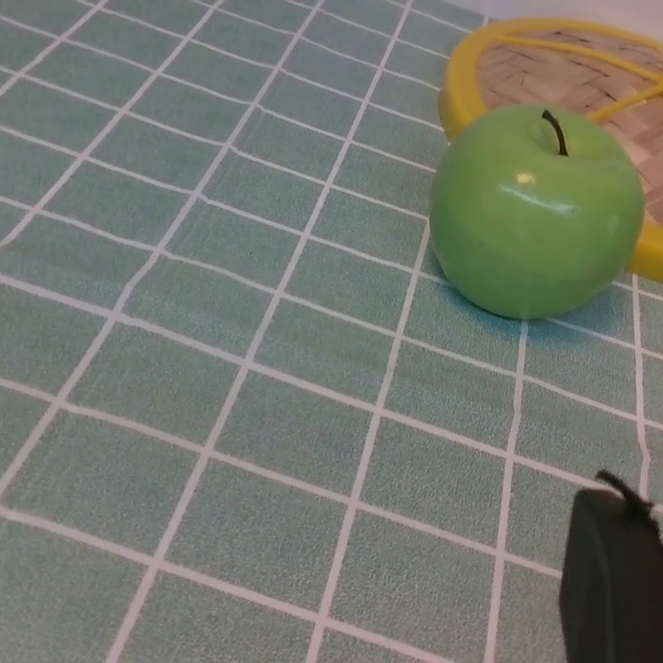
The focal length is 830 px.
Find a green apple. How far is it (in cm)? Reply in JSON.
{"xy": [536, 215], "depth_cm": 29.4}
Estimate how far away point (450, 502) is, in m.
0.27
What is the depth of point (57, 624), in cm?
21.1
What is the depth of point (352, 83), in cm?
43.5
